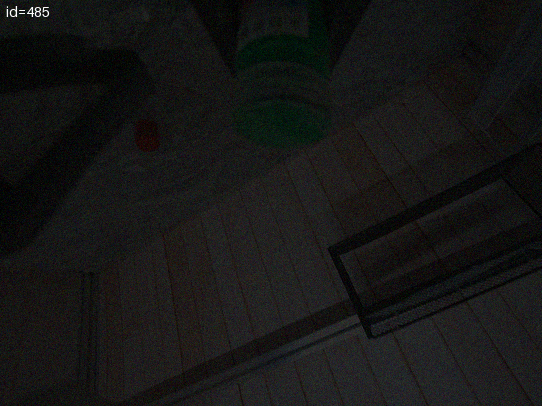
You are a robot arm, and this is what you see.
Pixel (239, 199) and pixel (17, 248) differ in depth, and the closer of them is pixel (17, 248).
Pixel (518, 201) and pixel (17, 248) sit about 61.9 cm from each other.
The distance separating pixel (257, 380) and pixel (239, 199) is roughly 38.0 cm.
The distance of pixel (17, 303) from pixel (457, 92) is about 109.7 cm.
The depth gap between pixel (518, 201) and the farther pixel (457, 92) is 8.0 cm.
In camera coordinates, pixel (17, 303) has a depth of 57.3 cm.
